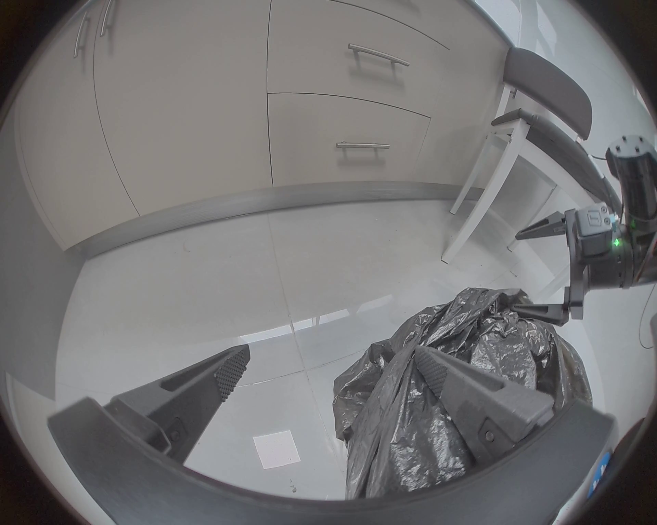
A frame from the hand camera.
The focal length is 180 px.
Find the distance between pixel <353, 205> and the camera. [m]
Pixel <353, 205> sits 0.607m from the camera.
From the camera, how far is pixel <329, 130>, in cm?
From the lens, pixel <329, 130> is about 35.7cm away.
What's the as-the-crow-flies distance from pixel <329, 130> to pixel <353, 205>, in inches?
The direct distance between pixel <329, 130> and pixel <353, 205> works out to 11.3in.
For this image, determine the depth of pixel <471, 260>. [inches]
From where the picture was taken, pixel <471, 260> is about 19.7in away.
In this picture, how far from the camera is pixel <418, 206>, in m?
Along the camera's viewing axis, pixel <418, 206> is 0.674m out.
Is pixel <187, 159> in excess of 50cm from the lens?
No
